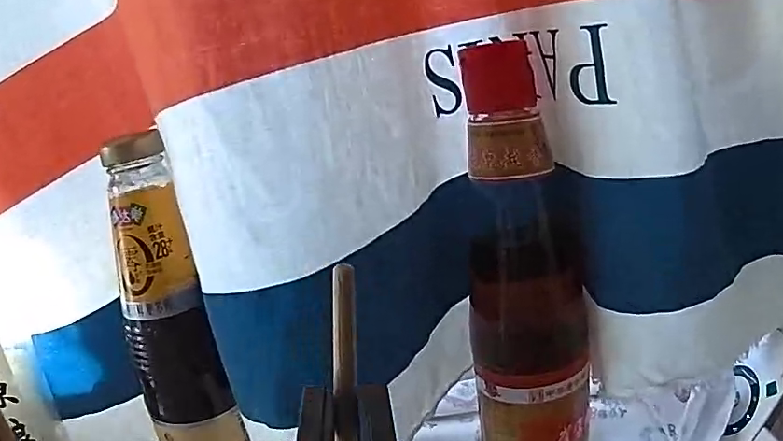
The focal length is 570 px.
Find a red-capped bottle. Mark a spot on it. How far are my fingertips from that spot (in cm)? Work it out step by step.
Where the fingertips would meet: pixel (348, 412), depth ≈ 12.9 cm
Red-capped bottle: pixel (527, 308), depth ≈ 26.9 cm
Forward = object depth - fingertip depth = 26.9 - 12.9 = 14.0 cm
Right of the fingertips ≈ 8.8 cm
Down from the fingertips ≈ -1.0 cm
Straight-line distance = sqrt(forward^2 + right^2 + down^2) = sqrt(14.0^2 + 8.8^2 + (-1.0)^2) = 16.6 cm
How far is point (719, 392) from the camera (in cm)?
26.2
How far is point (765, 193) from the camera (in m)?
0.234
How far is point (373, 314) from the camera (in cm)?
24.5
